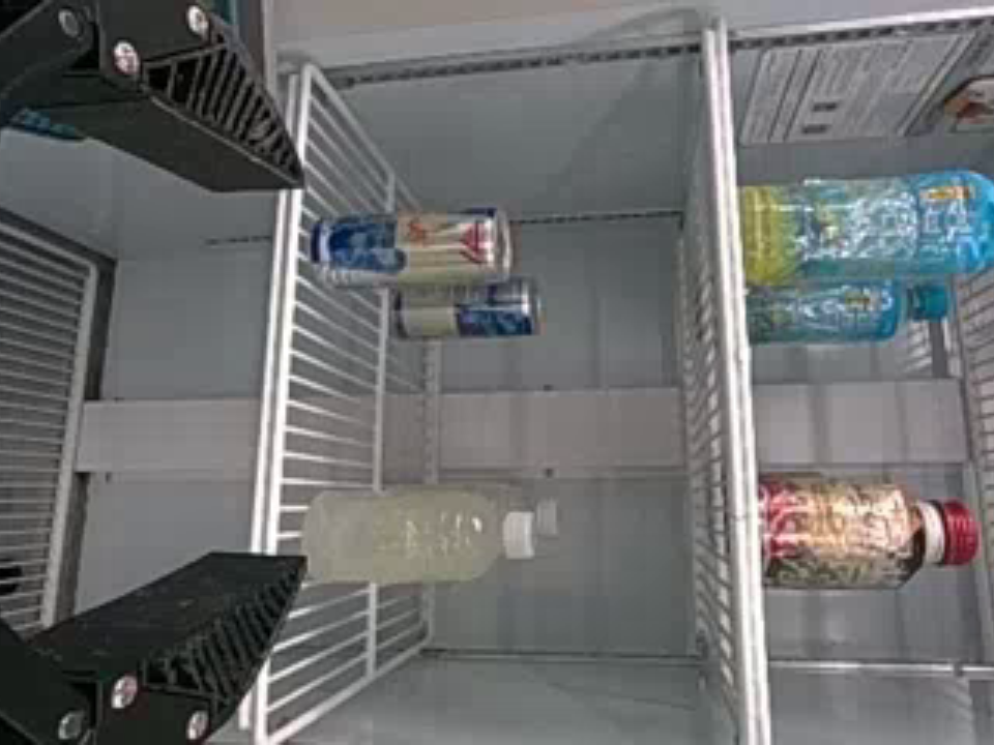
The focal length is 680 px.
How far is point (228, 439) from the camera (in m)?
0.784
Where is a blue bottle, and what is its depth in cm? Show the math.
Location: (930, 225)
Edge pixels: (904, 179), (908, 279)
Size in the image = √((908 − 904)² + (279 − 179)²) = 100 px
Real size ≈ 6.1 cm
Distance from the camera = focal length × real size / size in the image = 680 × 6.1 / 100 = 41.5 cm
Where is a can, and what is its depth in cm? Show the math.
Location: (411, 246)
Edge pixels: (309, 255), (510, 244)
Size in the image = √((510 − 309)² + (255 − 244)²) = 201 px
Real size ≈ 13.9 cm
Distance from the camera = focal length × real size / size in the image = 680 × 13.9 / 201 = 47.0 cm
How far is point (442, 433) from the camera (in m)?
0.749
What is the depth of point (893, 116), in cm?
55.4
